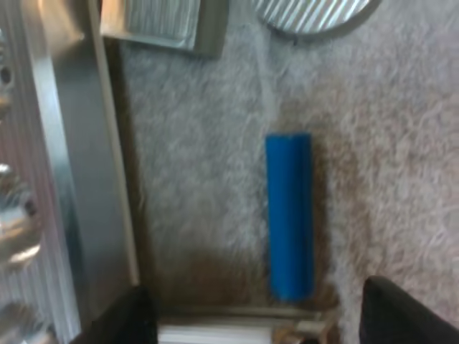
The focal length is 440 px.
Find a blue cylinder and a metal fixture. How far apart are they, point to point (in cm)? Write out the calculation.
Blue cylinder: pixel (289, 152), depth ≈ 16.7 cm
Metal fixture: pixel (191, 25), depth ≈ 15.6 cm
Gap across the image ≈ 5.7 cm
Depth gap = 16.7 - 15.6 = 1.1 cm
Straight-line distance = √(gap across the image² + depth gap²) = √(5.7² + 1.1²) = 5.8 cm
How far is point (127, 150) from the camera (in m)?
0.207
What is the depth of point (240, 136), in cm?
18.7
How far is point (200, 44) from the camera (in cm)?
16.3
